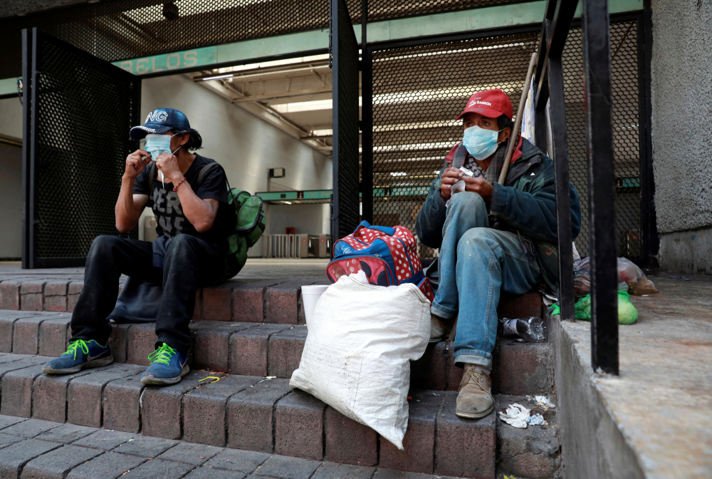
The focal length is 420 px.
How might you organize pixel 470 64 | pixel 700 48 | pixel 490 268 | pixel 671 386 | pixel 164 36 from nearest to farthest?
pixel 671 386
pixel 490 268
pixel 700 48
pixel 470 64
pixel 164 36

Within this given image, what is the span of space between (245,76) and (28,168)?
289 inches

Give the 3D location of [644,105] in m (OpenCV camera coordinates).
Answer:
(2.21, -1.03, 3.23)

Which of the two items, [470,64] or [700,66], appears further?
[470,64]

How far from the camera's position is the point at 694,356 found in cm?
93

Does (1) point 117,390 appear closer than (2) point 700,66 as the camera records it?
Yes

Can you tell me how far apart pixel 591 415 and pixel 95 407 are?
1.90 metres

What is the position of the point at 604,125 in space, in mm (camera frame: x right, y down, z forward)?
(483, -221, 824)

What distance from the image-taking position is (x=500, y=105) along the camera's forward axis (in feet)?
6.60

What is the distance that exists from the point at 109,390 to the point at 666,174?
3758 millimetres

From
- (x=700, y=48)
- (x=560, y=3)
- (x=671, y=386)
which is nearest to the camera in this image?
(x=671, y=386)

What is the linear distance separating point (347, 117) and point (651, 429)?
2525mm

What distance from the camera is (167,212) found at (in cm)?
229

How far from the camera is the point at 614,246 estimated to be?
82 centimetres

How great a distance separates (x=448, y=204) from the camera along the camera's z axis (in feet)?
6.04

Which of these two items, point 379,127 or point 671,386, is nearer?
point 671,386

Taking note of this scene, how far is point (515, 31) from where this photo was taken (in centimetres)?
334

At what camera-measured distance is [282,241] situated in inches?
536

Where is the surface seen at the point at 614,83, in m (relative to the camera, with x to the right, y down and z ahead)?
(2.05, -1.24, 3.37)

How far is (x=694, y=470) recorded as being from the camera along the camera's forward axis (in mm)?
507

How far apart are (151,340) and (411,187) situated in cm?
237

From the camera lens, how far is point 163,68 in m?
4.48

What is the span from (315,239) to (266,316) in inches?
441
